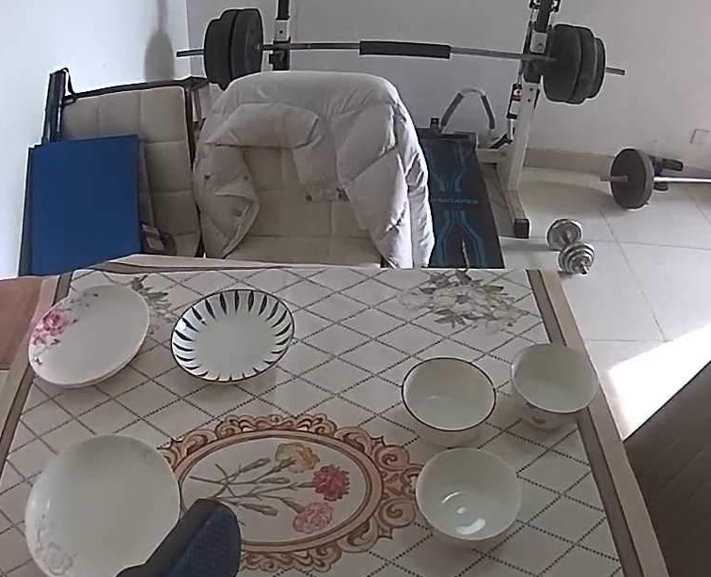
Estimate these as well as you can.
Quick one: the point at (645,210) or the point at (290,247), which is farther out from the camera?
The point at (645,210).
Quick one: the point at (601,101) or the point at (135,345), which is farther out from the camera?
The point at (601,101).
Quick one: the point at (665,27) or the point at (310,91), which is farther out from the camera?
The point at (665,27).
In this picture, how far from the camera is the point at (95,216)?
1.34 m.
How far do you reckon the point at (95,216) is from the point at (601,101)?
2.14 m.
